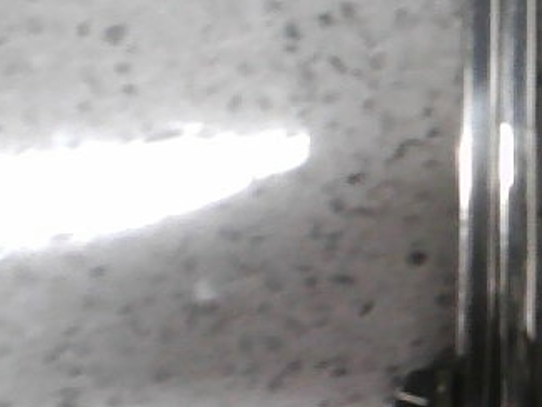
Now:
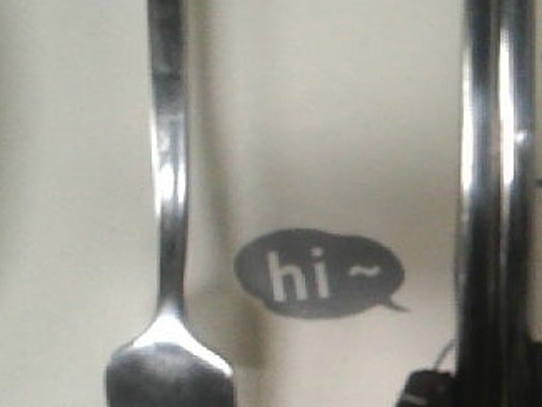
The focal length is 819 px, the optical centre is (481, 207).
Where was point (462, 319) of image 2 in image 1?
moved
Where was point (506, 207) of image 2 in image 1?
moved
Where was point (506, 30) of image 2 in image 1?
moved
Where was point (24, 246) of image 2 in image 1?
out of view
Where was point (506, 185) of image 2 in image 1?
moved
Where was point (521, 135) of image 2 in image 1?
moved
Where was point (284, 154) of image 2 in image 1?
out of view
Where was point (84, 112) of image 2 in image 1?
out of view
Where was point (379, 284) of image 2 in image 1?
out of view
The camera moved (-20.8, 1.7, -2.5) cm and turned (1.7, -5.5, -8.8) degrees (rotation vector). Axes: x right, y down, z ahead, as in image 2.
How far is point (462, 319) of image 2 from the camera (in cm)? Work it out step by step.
In image 1: it moved, so can't triangulate
Estimated depth ≈ 11.9 cm
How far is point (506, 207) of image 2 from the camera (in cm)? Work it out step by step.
In image 1: it moved, so can't triangulate
Estimated depth ≈ 11.7 cm
